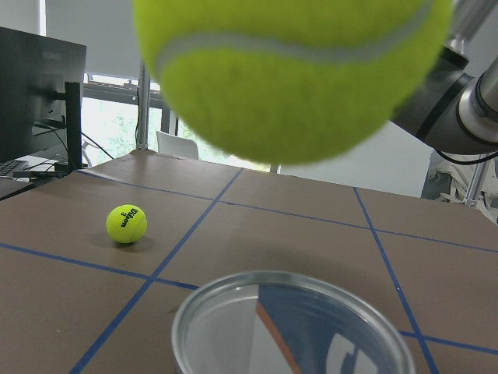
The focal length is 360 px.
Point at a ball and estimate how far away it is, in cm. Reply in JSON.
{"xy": [127, 220], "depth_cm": 62.4}
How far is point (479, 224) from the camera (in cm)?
105.3
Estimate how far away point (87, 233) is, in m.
0.664
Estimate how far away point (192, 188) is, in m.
1.002
